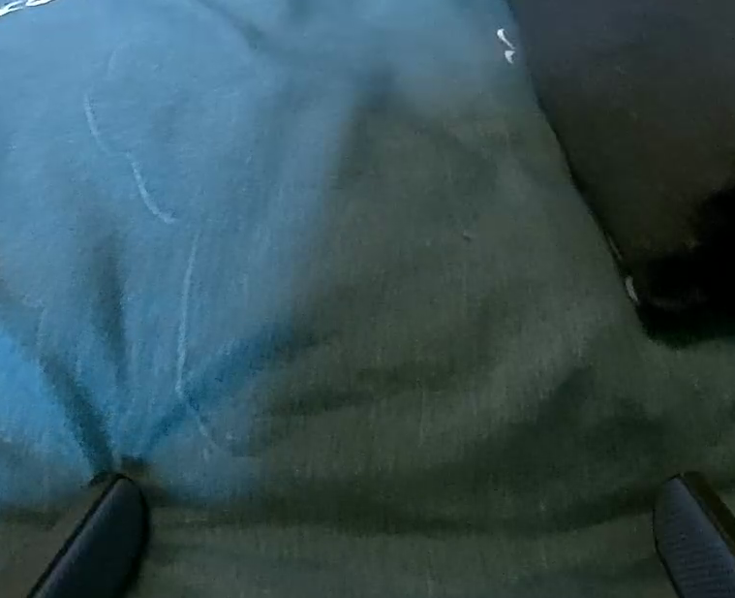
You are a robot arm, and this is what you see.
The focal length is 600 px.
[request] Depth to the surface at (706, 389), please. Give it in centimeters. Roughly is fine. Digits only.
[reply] 10
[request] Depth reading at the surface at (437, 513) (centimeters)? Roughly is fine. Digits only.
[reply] 10
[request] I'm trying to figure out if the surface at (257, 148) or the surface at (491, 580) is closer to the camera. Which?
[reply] surface at (491, 580)
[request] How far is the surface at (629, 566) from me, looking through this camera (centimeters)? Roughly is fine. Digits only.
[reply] 9
